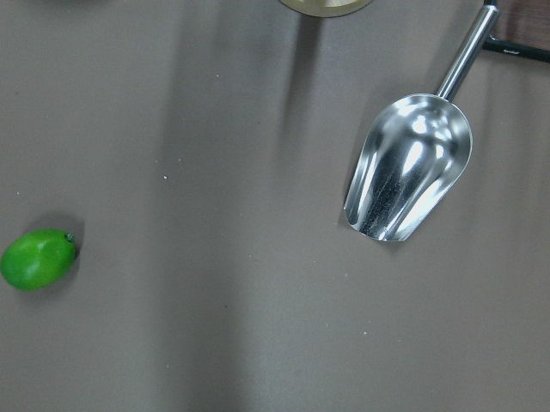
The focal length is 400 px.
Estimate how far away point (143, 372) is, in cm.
41.3
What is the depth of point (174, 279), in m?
0.414
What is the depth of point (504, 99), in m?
0.419
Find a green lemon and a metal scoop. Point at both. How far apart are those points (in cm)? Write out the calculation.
Green lemon: pixel (38, 259), depth ≈ 37.0 cm
Metal scoop: pixel (410, 166), depth ≈ 39.0 cm
Gap across the image ≈ 36.4 cm
Depth gap = 39.0 - 37.0 = 2.0 cm
Total distance = √(gap across the image² + depth gap²) = √(36.4² + 2.0²) = 36.5 cm
